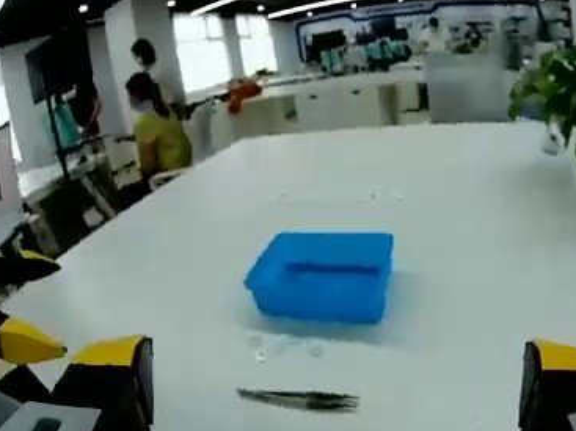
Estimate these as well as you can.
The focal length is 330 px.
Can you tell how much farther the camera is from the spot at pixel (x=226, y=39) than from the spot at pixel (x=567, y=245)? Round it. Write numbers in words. Three hundred seventy-six centimetres
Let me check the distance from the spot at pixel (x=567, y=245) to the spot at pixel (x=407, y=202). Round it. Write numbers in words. Twenty-nine centimetres
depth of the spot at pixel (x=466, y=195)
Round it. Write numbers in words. Fifty-four centimetres
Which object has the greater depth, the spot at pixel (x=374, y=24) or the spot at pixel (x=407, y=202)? The spot at pixel (x=374, y=24)
